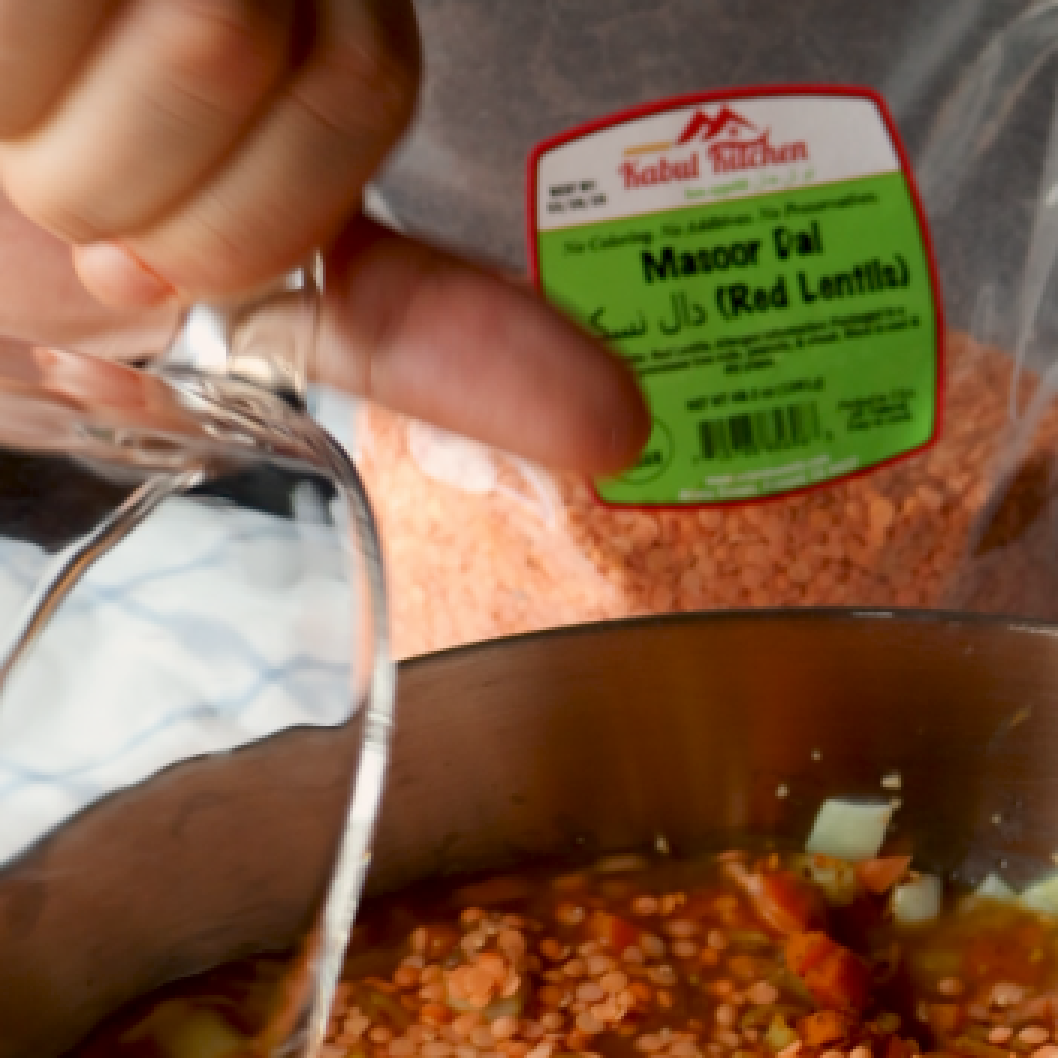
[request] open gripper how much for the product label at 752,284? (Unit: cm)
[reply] 8.2
